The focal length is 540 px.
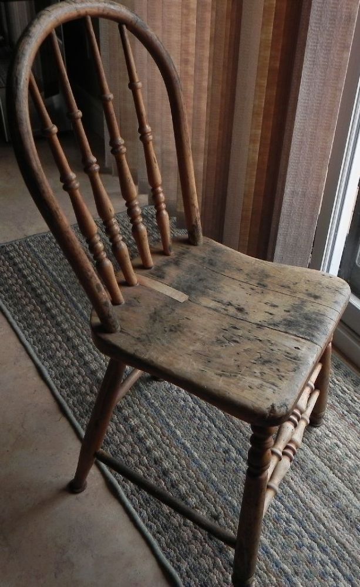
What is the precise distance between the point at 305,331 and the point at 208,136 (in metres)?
0.95

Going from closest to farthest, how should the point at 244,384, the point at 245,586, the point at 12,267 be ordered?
the point at 244,384 → the point at 245,586 → the point at 12,267

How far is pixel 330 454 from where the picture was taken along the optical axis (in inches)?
50.8

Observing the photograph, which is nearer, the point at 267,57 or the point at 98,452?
the point at 98,452

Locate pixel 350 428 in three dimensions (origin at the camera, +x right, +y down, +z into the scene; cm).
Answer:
(43, 34, 136)

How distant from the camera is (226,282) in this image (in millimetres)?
1074

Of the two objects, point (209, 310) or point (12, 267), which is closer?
point (209, 310)

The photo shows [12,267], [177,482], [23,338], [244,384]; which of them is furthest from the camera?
[12,267]

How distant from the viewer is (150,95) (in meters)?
1.90

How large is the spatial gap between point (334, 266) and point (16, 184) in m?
1.48

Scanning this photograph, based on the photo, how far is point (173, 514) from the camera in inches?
45.8

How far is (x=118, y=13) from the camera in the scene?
916mm

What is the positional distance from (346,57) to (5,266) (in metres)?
1.26

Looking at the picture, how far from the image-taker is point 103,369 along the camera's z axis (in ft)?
4.91

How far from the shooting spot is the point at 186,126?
107 cm

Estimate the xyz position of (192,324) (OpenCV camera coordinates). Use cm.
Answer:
(2, 6, 96)

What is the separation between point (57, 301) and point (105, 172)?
937 mm

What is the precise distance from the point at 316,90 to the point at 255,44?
0.25 m

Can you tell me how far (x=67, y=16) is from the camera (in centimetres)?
84

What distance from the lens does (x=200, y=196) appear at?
1.83 metres

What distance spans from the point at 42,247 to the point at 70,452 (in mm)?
918

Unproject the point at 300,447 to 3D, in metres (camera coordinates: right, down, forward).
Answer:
(0.29, 0.37, 1.30)

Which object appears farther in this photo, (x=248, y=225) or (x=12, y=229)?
(x=12, y=229)
